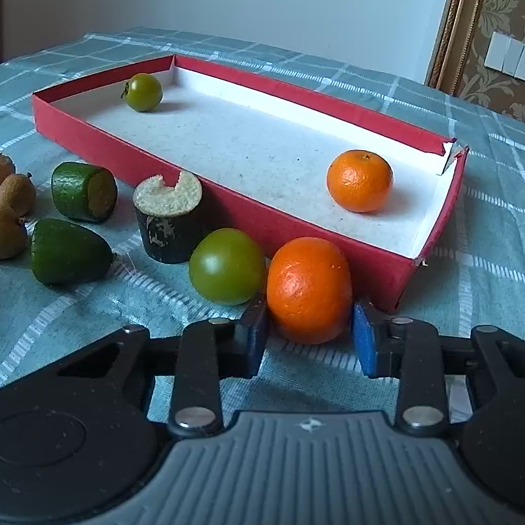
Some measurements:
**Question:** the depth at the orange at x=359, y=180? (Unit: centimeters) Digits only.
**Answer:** 24.1

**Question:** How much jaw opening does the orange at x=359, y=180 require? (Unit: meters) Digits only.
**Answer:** 0.042

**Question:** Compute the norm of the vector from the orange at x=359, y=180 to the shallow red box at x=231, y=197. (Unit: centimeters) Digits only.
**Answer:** 8.8

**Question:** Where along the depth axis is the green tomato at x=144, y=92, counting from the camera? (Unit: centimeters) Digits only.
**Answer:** 31.4

